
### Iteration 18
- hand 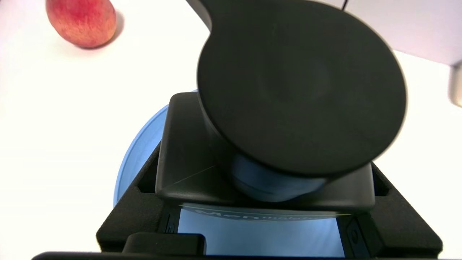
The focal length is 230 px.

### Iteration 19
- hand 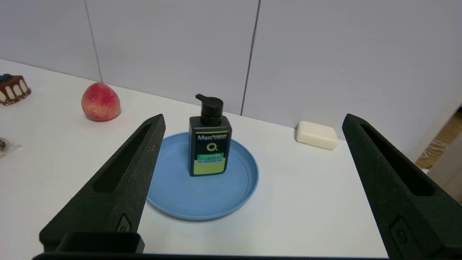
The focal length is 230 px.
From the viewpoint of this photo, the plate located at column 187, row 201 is 14.2 inches away.
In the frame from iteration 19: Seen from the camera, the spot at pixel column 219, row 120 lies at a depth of 13.9 inches.
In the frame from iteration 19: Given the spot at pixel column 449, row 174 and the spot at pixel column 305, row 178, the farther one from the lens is the spot at pixel column 449, row 174.
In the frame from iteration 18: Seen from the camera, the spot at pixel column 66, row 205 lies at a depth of 8.6 inches.
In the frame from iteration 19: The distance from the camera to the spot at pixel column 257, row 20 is 18.7 inches.
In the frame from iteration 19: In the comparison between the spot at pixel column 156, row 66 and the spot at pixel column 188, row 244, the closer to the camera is the spot at pixel column 188, row 244.
